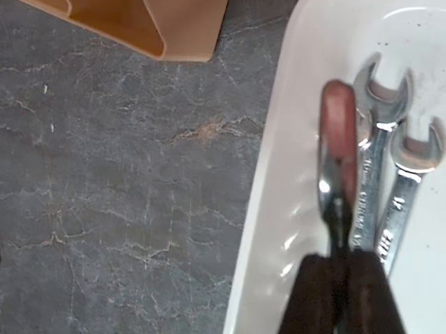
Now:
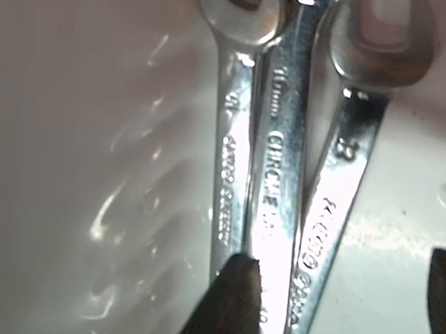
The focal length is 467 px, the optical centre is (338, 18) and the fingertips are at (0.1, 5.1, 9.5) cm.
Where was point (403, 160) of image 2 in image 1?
[427, 214]
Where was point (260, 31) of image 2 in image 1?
[360, 140]
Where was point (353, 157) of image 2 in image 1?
[401, 209]
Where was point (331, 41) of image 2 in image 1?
[392, 148]
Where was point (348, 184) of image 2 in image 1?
[399, 224]
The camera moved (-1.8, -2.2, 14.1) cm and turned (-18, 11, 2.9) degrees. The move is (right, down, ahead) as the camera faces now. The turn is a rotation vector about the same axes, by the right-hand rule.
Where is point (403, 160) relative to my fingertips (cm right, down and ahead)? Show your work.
In image 1: (427, 214)
Lens distortion: small, but non-square pixels can throw off triangulation
Depth by eye ≈ 12.6 cm
Right of the camera ≈ 1.8 cm
Down from the camera ≈ 3.6 cm
Offset = (right, down, depth) − fingertips = (1.8, 3.6, 12.6) − (0.1, 5.1, 9.5) = (1.7, -1.5, 3.1) cm
Would closing now pinch that exact spot? no
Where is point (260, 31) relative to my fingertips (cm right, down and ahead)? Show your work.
In image 1: (360, 140)
Lens distortion: small, but non-square pixels can throw off triangulation
Depth by eye ≈ 12.0 cm
Right of the camera = (x − centre x) × depth ÷ focal length = (260 − 338) × 12.0 ÷ 467 = -2.0 cm
Down from the camera = (y − centre y) × depth ÷ focal length = (31 − 18) × 12.0 ÷ 467 = 0.3 cm
Offset = (right, down, depth) − fingertips = (-2.0, 0.3, 12.0) − (0.1, 5.1, 9.5) = (-2.1, -4.8, 2.5) cm
Would closing now pinch that exact spot? no
